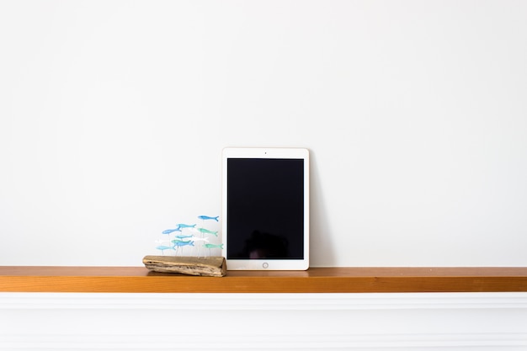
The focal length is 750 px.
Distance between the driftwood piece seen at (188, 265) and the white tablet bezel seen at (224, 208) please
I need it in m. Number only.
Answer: 0.146
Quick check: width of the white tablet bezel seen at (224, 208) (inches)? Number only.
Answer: 6.7
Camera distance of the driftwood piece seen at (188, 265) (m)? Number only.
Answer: 1.382
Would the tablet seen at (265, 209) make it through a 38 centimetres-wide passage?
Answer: Yep.
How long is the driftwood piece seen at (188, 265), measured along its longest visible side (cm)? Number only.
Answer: 15.5
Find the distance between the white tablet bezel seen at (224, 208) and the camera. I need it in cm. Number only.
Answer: 146.5
